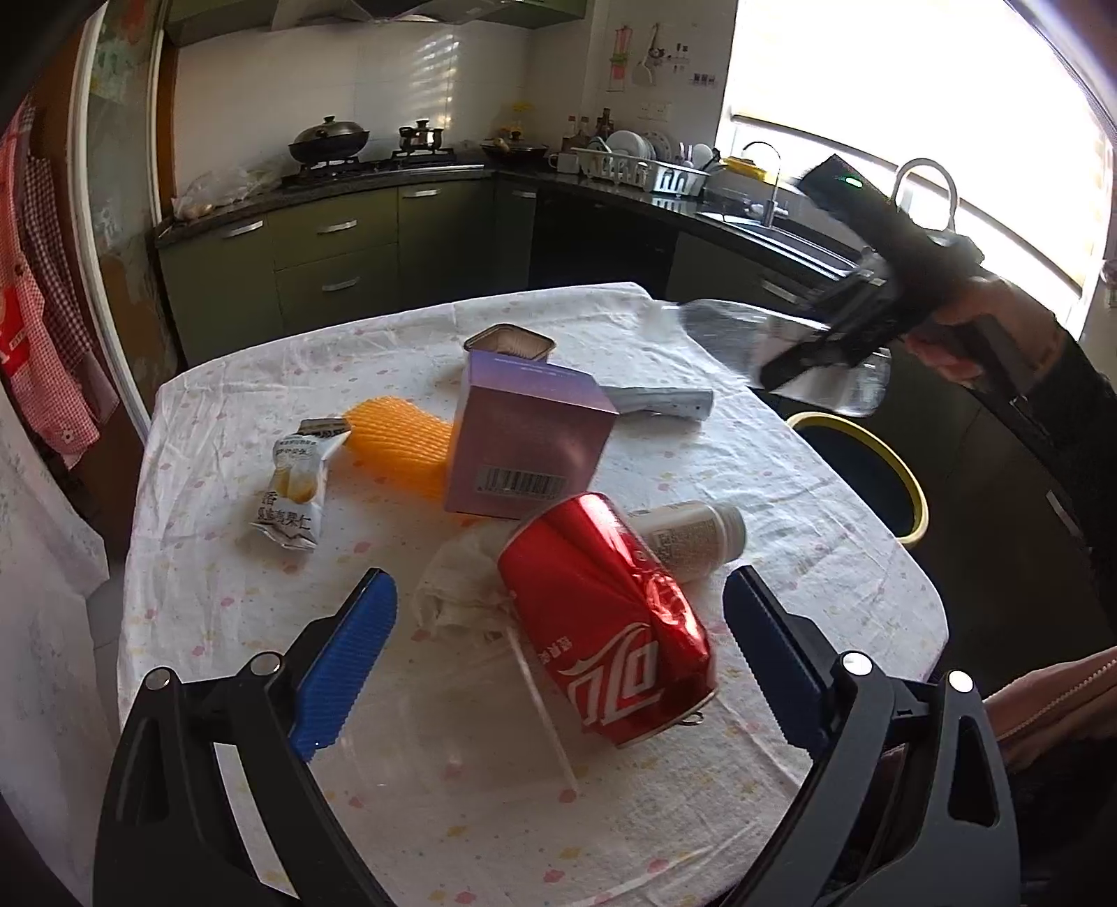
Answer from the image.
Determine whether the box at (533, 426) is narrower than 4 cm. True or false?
false
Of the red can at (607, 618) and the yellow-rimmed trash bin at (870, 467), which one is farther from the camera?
yellow-rimmed trash bin
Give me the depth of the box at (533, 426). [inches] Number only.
8.3
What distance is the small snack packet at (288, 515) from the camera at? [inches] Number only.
8.9
